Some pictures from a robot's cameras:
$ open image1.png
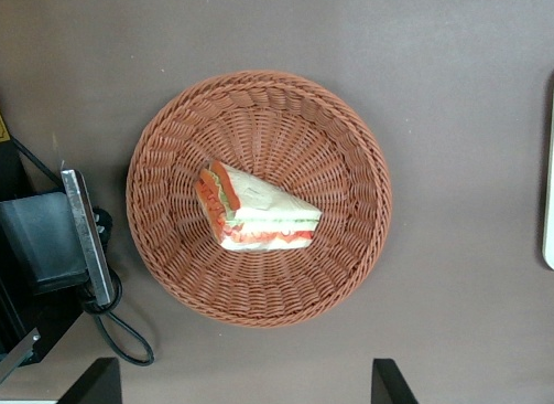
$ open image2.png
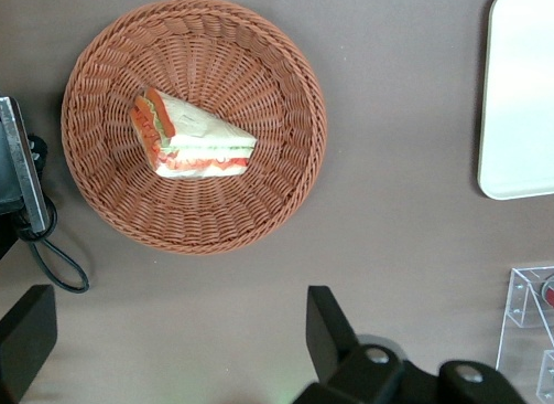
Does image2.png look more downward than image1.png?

yes

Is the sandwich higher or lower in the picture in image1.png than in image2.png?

lower

